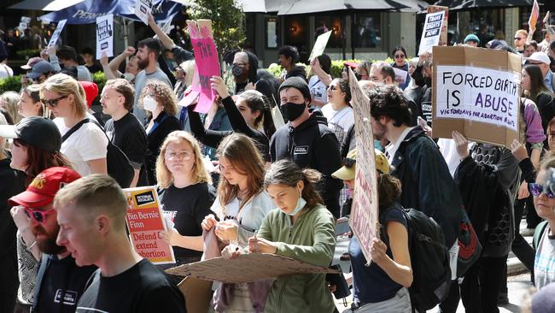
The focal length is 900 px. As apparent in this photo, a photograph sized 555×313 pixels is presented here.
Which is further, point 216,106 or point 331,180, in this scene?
point 216,106

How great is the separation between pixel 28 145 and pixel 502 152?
11.1 ft

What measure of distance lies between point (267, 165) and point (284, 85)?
0.72m

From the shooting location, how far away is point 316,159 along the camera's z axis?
6.88 m

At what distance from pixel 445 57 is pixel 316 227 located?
1.79 m

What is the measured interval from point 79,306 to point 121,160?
10.9 ft

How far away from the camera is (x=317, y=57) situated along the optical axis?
11.5 meters

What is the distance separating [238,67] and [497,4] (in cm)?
1183

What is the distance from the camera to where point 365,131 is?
13.5 feet

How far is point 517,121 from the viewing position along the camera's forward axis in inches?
230

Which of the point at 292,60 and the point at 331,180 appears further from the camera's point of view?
the point at 292,60

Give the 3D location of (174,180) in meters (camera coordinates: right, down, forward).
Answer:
(-0.65, 0.15, 5.68)

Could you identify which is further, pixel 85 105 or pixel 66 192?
pixel 85 105

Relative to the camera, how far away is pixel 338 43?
99.9 feet

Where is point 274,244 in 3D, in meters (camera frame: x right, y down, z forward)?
(-0.01, 0.43, 4.46)

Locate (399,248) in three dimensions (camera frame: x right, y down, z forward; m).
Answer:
(0.60, 0.45, 4.45)

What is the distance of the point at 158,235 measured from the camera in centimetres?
502

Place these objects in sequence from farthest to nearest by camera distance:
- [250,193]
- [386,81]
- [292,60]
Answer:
[292,60], [386,81], [250,193]

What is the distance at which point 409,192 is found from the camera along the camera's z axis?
5.30 metres

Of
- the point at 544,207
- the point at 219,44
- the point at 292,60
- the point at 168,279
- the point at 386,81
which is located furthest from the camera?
the point at 219,44

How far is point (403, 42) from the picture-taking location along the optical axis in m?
31.5

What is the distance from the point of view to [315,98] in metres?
11.3

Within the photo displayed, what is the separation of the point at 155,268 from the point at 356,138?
157cm
